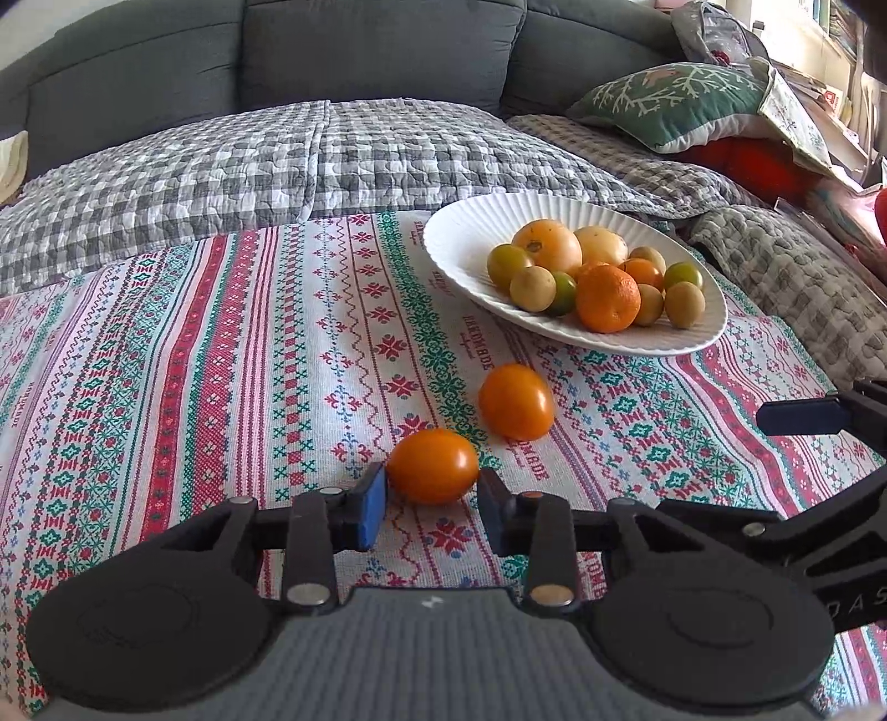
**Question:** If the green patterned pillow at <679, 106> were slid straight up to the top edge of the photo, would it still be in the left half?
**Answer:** No.

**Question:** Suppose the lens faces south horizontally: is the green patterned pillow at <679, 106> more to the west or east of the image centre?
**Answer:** West.

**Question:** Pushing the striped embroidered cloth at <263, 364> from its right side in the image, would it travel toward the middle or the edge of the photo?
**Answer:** The edge.

